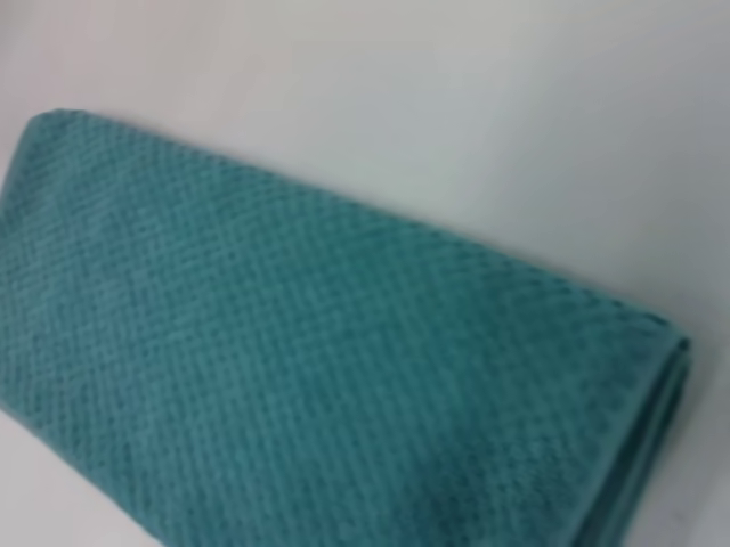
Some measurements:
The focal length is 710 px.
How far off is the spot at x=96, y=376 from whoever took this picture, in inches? Looks like 13.7 inches.
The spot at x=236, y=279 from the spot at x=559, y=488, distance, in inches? Just about 6.4 inches.
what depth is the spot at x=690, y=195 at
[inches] Close to 10.7 inches.
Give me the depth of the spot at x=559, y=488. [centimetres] It's 24.5 centimetres away.
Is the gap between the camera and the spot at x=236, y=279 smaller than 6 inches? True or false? false
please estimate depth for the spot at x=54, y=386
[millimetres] It's about 359 millimetres away.
